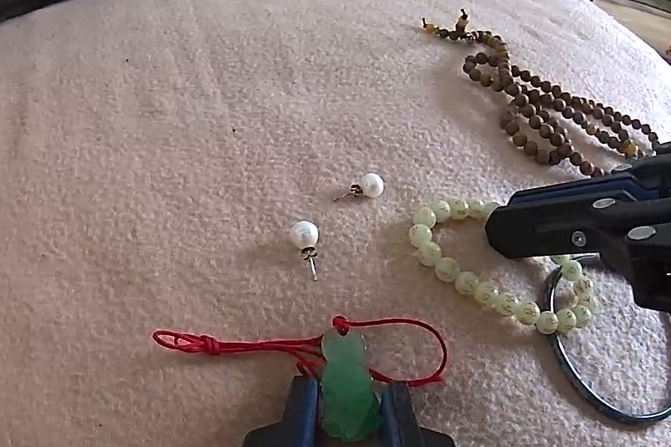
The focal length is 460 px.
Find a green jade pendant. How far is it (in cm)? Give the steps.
Location: (350, 417)
Edges: (320, 385), (374, 385)
Span in pixels = 374 - 320 = 54 px
Actual span ≈ 1.4 cm
Depth = focal length * actual span / span in pixels = 460 * 1.4 / 54 = 11.9 cm
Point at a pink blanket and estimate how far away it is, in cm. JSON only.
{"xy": [108, 169], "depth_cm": 15.2}
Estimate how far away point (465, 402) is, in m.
0.125
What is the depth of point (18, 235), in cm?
13.2
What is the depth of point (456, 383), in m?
0.128
